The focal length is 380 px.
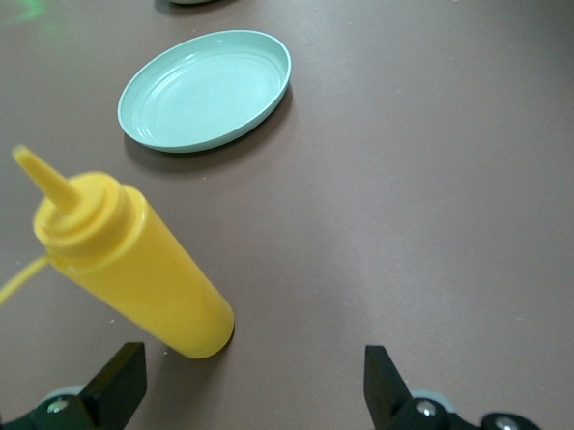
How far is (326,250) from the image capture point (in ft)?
0.94

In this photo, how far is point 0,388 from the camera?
27.5 centimetres

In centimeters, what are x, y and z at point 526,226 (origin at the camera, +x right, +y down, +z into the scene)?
(17.0, 0.8, 26.6)

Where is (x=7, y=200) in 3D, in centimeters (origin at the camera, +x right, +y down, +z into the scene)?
(-30.4, -1.6, 40.0)

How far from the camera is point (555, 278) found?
241 mm

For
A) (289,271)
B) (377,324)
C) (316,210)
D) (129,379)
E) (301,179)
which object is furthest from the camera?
(301,179)

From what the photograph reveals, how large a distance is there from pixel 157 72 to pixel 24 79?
0.844 ft

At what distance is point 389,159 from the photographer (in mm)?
325

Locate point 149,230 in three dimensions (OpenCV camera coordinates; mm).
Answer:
(-60, 7, 163)

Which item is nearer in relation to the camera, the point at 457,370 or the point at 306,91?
the point at 457,370

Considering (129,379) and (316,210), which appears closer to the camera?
(129,379)

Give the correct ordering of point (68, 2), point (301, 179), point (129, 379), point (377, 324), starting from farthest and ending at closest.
point (68, 2)
point (301, 179)
point (377, 324)
point (129, 379)

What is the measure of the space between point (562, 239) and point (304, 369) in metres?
0.20

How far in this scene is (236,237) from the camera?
0.31m

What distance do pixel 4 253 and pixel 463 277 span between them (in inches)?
16.01

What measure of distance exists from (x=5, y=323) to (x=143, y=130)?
0.22 meters

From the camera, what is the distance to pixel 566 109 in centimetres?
31.8

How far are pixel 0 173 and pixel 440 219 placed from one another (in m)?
0.48

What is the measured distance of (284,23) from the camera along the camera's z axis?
19.43 inches

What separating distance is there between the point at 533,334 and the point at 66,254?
0.26m

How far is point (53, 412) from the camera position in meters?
0.10

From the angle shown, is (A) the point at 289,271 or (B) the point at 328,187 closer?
(A) the point at 289,271

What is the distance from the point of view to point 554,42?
0.37m
